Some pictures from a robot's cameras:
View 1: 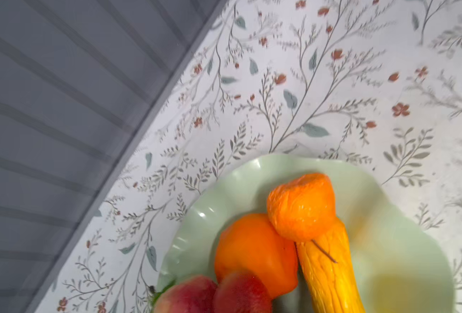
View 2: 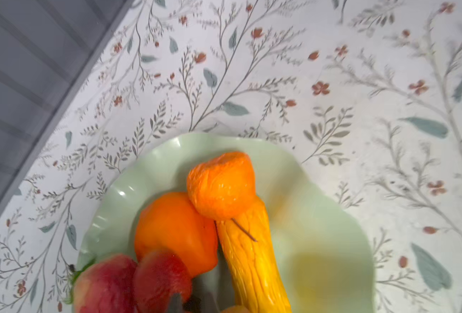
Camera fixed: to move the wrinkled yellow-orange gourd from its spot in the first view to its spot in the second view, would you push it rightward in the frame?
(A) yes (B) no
B
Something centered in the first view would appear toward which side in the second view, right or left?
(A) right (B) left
B
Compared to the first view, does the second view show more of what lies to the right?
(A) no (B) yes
B
